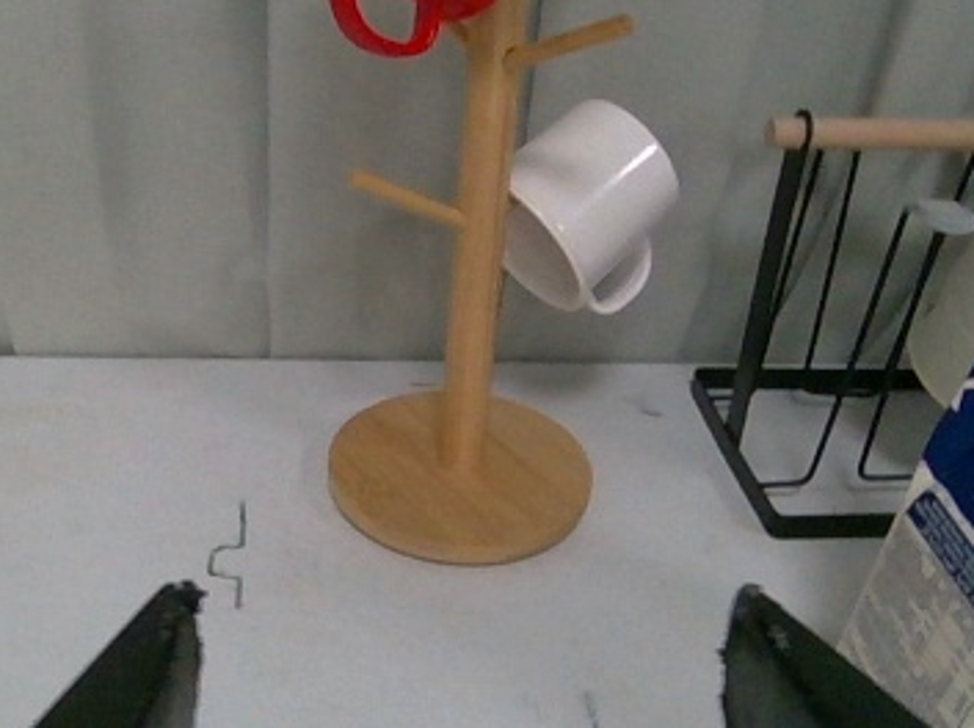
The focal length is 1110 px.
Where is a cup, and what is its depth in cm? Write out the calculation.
Location: (594, 180)
Opposite edges: (549, 305), (621, 108)
Size in pixels = √((621 - 549)² + (305 - 108)²) = 210 px
True size ≈ 9.2 cm
Depth = focal length · true size / size in pixels = 1110 · 9.2 / 210 = 48.6 cm
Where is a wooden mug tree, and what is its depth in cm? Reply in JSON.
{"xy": [453, 475], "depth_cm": 51.9}
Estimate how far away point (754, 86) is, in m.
0.522
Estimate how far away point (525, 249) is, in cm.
49.5
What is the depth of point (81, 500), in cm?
52.1
